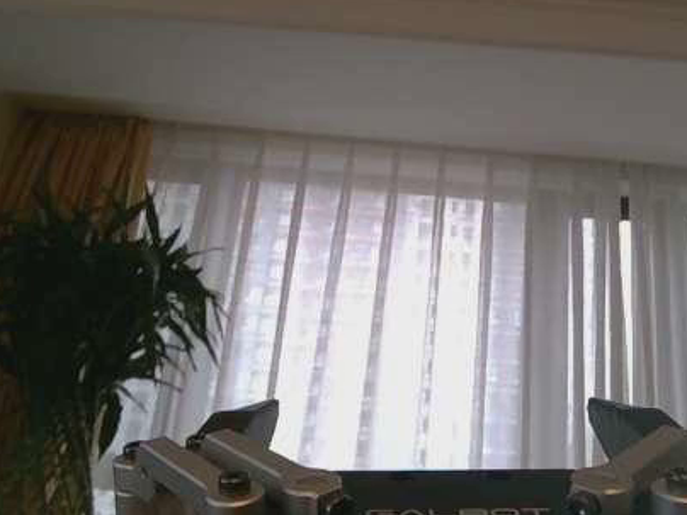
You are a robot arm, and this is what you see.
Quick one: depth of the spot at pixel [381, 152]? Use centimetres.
275.0cm

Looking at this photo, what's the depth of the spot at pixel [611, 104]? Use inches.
82.6in

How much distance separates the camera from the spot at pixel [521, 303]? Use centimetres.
251.2cm

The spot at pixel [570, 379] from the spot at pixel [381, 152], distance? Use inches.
45.9in

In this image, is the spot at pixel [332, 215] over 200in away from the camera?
no

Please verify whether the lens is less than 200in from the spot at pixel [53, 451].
yes

